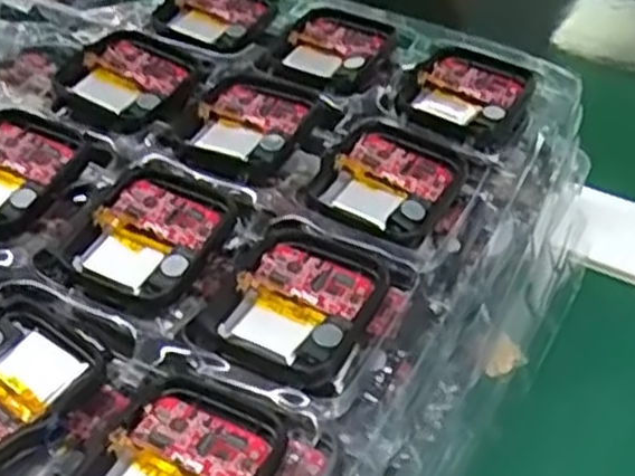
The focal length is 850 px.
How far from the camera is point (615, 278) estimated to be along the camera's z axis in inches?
12.41

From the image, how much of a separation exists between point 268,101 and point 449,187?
0.068 m

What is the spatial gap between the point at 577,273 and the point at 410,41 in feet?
0.341

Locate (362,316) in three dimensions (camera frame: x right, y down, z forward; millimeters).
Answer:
(11, 20, 217)

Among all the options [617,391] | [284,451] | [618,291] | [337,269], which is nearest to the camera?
[284,451]

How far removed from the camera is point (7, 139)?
0.261 meters

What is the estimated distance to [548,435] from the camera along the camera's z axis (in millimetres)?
263

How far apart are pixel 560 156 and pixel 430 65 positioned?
0.181 ft

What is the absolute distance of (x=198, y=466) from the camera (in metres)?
0.188

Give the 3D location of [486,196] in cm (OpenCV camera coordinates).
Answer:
(5.1, -1.3, 25.9)

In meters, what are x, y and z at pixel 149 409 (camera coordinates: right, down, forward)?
(-0.039, 0.040, 0.196)

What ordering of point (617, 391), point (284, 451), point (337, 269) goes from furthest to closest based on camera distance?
point (617, 391) > point (337, 269) > point (284, 451)

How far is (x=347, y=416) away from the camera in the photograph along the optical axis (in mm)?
204

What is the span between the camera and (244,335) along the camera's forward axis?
0.710 feet

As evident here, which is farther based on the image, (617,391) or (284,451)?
(617,391)

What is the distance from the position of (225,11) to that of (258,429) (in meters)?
0.188

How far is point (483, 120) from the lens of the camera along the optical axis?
282 millimetres

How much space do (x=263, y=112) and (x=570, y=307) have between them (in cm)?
12.8

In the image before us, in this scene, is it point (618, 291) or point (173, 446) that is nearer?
point (173, 446)

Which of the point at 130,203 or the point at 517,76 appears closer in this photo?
the point at 130,203

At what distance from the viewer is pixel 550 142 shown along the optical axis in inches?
11.10

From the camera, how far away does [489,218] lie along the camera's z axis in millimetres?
256
